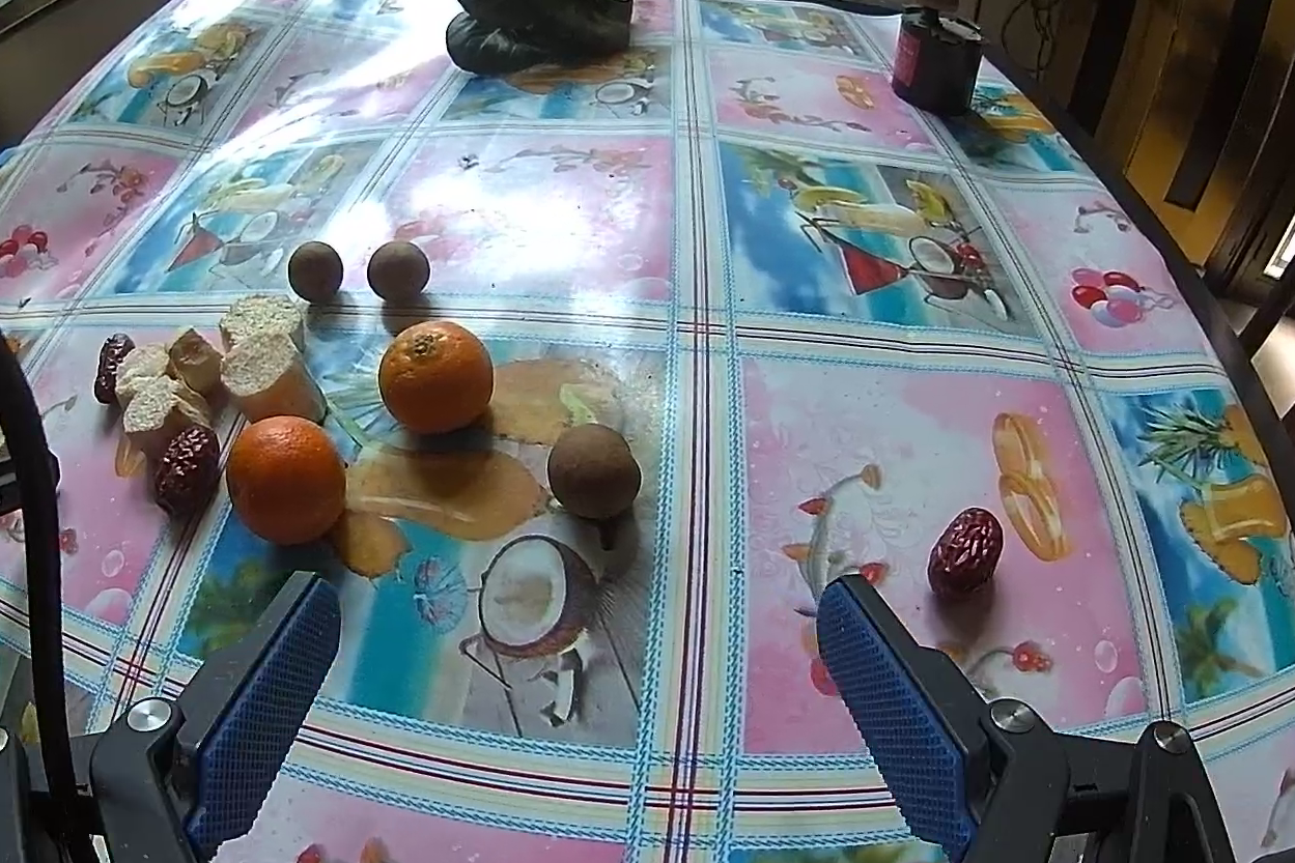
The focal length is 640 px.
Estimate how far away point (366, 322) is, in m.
0.223
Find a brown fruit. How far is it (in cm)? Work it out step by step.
Position in the image: (593, 469)
Edge pixels: (570, 429), (614, 517)
Size in the image = √((614 - 570)² + (517 - 429)²) = 98 px
Physical size ≈ 2.5 cm
Depth = focal length · physical size / size in the image = 640 · 2.5 / 98 = 16.3 cm
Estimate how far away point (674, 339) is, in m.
0.209
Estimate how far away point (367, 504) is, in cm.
17.7
